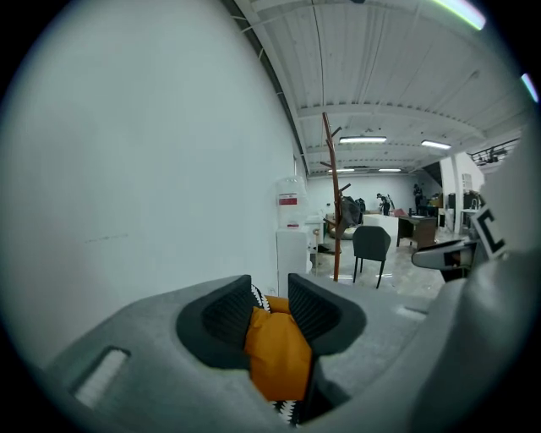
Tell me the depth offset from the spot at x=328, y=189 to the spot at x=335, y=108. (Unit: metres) about -2.7 m
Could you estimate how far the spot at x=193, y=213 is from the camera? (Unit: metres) about 0.4 m
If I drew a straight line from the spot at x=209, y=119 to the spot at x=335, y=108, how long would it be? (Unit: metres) about 2.5 m
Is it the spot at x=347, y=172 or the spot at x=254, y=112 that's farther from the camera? the spot at x=347, y=172
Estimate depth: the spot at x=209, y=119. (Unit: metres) about 0.4 m
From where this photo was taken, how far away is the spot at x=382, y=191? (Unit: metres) about 4.0 m
